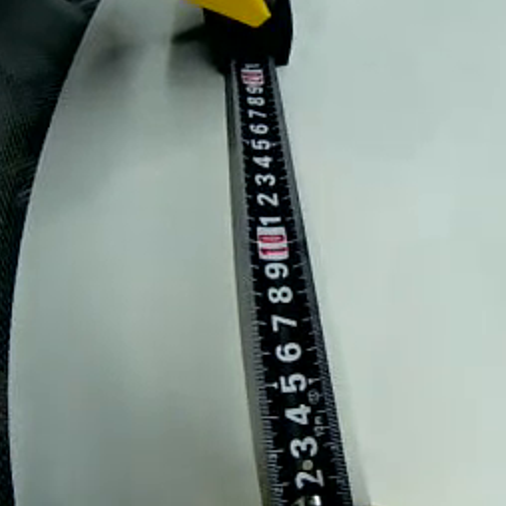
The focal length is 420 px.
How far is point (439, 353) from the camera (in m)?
0.146
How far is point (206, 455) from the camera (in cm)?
13.6
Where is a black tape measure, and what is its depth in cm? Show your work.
Position in the image: (287, 373)
Edge pixels: (241, 314), (316, 301)
Size in pixels = sqrt((316 - 241)^2 + (314 - 301)^2) = 76 px
Actual size ≈ 2.5 cm
Depth = focal length * actual size / size in pixels = 420 * 2.5 / 76 = 13.8 cm
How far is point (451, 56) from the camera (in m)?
0.203
